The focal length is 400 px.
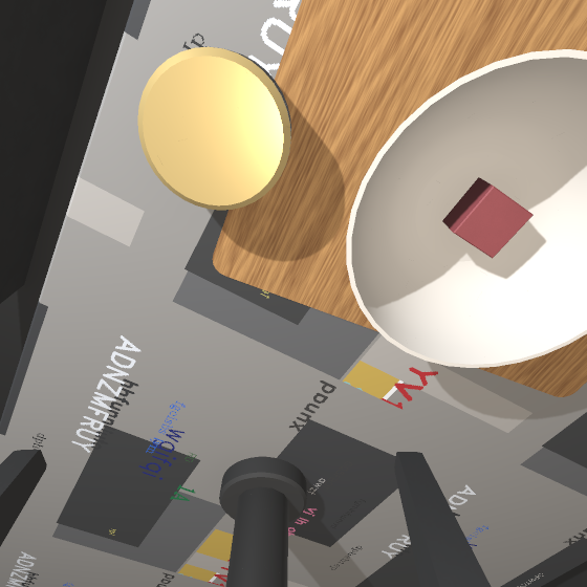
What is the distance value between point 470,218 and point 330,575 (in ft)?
1.623

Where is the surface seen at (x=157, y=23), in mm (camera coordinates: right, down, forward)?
(-76, -151, 223)

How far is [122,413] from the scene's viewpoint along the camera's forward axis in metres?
0.373

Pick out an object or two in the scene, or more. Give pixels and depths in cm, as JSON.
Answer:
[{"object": "block", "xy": [486, 217], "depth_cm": 24.8}, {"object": "can", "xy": [215, 128], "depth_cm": 21.6}, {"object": "bowl", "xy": [427, 176], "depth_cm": 25.8}]

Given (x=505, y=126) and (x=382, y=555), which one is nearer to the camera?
(x=505, y=126)

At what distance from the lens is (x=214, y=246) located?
0.289 m

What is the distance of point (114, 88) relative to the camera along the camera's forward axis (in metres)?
0.239

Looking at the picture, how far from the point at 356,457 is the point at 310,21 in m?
0.369

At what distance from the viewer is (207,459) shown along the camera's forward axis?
40.4 cm

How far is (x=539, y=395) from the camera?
0.359m

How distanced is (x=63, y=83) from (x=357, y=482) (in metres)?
0.843

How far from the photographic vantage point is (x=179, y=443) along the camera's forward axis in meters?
0.393

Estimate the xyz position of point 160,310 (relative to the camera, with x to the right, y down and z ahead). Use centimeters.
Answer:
(-10.6, 1.4, 31.7)

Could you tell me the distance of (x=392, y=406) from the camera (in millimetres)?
366

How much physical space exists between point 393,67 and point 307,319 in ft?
0.598

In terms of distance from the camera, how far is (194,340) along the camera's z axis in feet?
1.084

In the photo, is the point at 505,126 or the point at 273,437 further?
the point at 273,437
